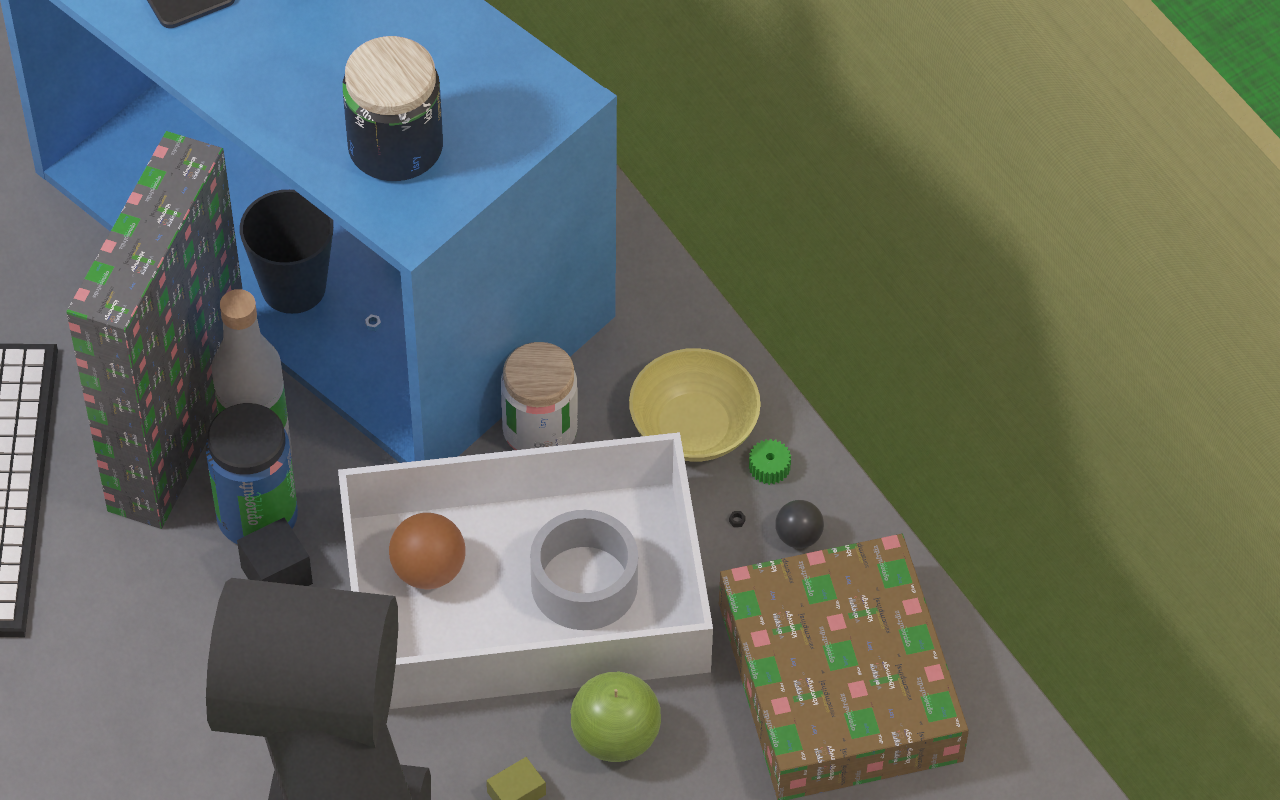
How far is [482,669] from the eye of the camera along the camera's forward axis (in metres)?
3.20

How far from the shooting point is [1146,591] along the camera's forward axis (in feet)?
12.14

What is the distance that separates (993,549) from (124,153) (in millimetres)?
1042

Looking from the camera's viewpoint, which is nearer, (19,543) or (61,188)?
(19,543)

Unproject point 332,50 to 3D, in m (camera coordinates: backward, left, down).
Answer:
(-3.219, 0.262, -0.298)

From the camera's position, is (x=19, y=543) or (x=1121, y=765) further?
(x=1121, y=765)

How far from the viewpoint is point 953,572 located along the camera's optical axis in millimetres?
4122

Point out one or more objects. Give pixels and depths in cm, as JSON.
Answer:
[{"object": "bowl", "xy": [696, 401], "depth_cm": 341.0}, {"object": "ball", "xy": [427, 550], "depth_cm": 324.9}]

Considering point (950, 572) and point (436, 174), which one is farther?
point (950, 572)

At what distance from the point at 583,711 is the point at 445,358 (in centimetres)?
32.8

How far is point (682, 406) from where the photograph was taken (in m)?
3.41

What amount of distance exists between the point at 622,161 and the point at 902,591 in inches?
50.79

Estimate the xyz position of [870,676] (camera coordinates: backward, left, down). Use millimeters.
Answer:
(-3194, -195, 234)

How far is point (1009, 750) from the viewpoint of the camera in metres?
3.22

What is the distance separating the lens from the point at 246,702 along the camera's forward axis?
264.6 centimetres

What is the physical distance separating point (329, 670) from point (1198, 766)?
140.3 centimetres

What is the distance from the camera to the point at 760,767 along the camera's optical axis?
3209 mm

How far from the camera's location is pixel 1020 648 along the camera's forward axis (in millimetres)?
4056
